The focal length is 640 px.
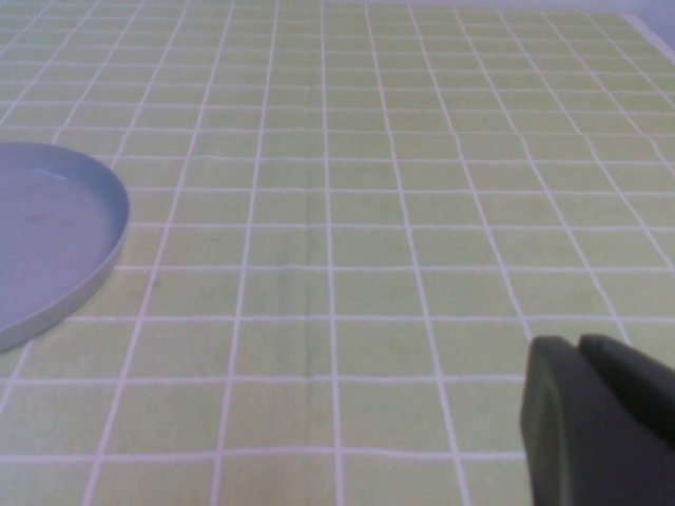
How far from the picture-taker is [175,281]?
361 millimetres

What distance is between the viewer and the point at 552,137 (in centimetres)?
51.2

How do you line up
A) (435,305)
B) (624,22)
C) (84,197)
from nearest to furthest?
(435,305) → (84,197) → (624,22)

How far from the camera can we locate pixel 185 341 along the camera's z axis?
1.072 feet

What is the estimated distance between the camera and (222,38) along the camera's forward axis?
647 millimetres

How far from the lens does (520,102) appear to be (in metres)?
0.560

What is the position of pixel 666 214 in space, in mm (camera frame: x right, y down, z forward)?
(221, -35, 433)

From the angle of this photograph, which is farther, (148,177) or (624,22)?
(624,22)

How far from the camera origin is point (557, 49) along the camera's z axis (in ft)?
2.168

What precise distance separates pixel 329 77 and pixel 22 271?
33.1cm

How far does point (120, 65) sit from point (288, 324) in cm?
36.7

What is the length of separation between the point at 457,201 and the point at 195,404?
9.05 inches

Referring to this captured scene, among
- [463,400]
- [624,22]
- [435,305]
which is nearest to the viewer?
[463,400]

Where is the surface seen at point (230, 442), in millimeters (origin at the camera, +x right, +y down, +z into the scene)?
(-46, 77, 281)

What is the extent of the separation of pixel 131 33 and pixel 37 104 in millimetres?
169

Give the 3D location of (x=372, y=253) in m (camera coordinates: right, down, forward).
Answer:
(0.023, -0.008, 0.389)

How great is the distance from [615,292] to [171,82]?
0.400 m

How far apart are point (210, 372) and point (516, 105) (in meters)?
0.377

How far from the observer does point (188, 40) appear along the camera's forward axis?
2.095ft

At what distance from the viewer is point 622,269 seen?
38.5 cm

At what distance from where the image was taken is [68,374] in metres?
0.307

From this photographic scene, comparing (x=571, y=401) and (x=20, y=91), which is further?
(x=20, y=91)

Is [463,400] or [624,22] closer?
[463,400]
